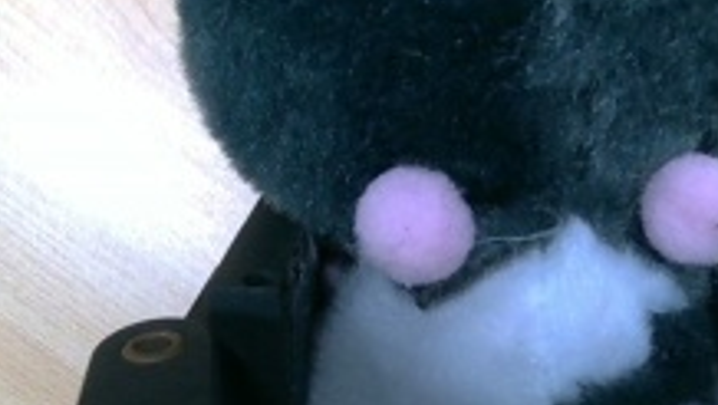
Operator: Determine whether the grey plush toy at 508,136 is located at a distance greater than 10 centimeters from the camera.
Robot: no
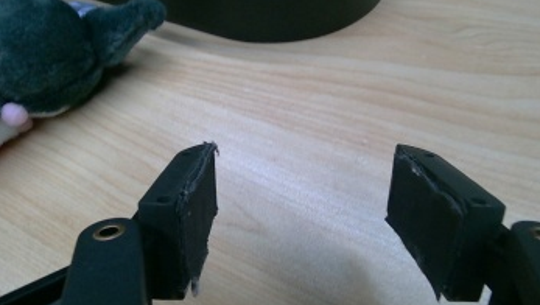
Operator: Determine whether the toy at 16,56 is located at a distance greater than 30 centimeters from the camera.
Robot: no
